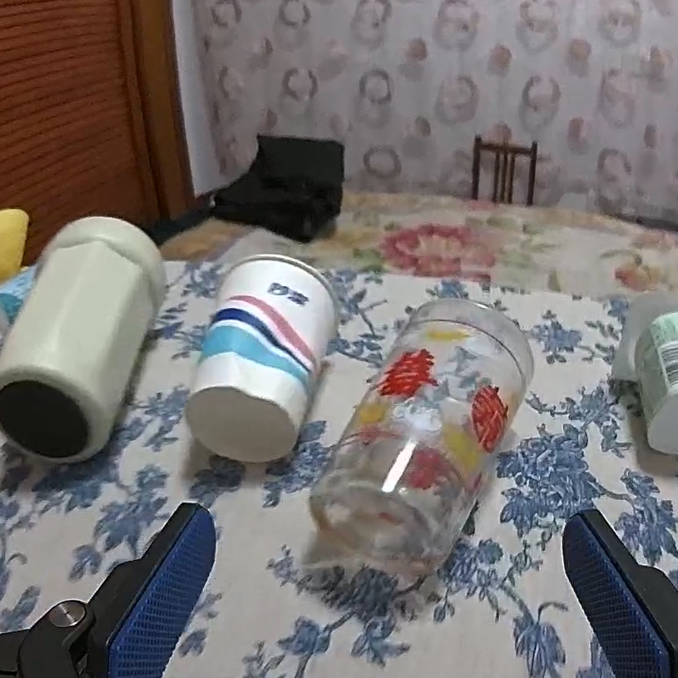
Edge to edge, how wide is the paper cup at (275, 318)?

It measures about 5.3 cm.

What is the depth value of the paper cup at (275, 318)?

About 22.6 cm from the camera.

